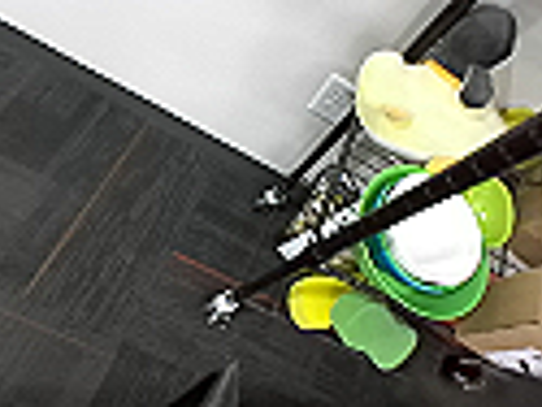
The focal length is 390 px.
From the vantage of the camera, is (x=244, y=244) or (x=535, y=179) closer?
(x=535, y=179)

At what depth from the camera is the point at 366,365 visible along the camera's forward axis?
1.117 metres

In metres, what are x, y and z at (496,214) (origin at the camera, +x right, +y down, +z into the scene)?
(0.358, 0.017, 0.602)

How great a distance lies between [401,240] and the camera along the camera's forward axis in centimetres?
48.3

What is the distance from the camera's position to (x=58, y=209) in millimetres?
993

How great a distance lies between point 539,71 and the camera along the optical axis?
23.81 inches

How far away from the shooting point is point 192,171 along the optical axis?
3.802ft

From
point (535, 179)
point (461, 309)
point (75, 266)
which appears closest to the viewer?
point (461, 309)

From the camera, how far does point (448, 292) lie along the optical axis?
496 mm

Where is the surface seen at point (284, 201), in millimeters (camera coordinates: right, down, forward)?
(40, -6, 1145)

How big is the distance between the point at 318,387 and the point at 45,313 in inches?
28.00

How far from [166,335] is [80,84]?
0.749m

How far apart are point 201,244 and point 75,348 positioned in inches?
15.20

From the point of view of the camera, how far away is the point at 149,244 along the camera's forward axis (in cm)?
103.8

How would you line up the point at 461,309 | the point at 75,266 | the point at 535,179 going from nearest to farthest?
the point at 461,309 → the point at 535,179 → the point at 75,266

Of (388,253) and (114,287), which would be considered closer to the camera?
(388,253)

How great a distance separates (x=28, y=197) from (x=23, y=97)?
0.289 metres

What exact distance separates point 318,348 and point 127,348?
20.02 inches

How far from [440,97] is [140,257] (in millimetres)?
808

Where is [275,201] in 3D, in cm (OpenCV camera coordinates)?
(1.4, -0.6, 112.1)

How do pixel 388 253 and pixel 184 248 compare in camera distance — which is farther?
pixel 184 248

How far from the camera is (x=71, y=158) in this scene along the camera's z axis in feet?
3.449

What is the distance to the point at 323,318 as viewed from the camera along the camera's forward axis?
2.718 ft
